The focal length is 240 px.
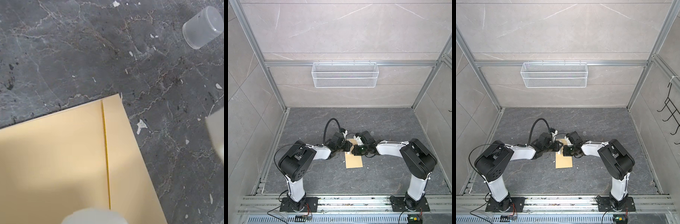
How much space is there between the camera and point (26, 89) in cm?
12.6

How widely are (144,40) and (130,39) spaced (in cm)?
1.4

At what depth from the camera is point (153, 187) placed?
0.509ft

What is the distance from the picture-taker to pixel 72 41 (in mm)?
153

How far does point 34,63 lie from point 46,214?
0.254 ft

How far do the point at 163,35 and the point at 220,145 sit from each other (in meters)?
0.161

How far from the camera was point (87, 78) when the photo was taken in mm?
152

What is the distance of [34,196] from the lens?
0.112 m

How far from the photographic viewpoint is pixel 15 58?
5.04 inches

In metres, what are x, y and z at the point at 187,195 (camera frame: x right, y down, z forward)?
(0.054, 0.057, 0.171)

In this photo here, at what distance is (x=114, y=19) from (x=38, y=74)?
0.077 meters

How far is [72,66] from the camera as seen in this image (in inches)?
5.82

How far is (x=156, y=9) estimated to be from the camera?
214 mm

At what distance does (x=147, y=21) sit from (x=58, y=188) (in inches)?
5.75

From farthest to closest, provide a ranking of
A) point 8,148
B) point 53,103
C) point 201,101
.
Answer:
point 201,101 > point 53,103 > point 8,148

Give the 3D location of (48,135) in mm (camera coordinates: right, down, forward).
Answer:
(-35, 12, 126)

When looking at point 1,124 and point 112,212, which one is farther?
point 1,124

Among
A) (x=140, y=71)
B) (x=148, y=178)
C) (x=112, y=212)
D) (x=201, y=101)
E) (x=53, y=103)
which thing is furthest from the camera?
(x=201, y=101)

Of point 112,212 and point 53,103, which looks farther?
point 53,103

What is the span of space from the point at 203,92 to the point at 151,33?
0.224 feet

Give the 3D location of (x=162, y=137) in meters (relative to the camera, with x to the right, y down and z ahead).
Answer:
(0.036, 0.018, 0.173)

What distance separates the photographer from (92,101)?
0.148m

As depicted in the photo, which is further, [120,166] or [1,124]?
[120,166]
